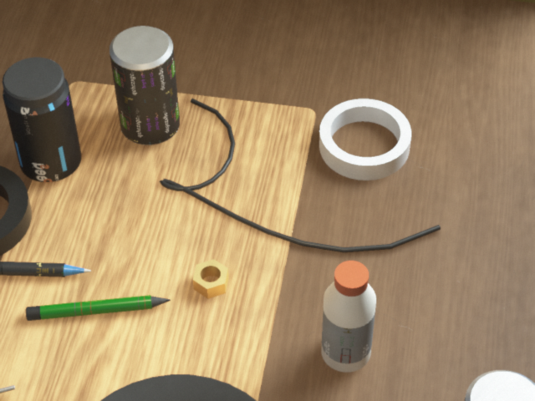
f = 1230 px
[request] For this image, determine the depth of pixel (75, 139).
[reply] 1.30 m
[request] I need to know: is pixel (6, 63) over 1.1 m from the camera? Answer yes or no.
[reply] yes
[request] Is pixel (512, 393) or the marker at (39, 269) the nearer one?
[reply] pixel (512, 393)
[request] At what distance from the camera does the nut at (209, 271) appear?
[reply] 1.23 m
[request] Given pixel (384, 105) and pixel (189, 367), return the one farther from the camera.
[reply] pixel (384, 105)
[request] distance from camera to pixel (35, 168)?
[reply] 1.29 m
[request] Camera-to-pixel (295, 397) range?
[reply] 1.15 m
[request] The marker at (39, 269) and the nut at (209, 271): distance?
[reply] 0.17 m
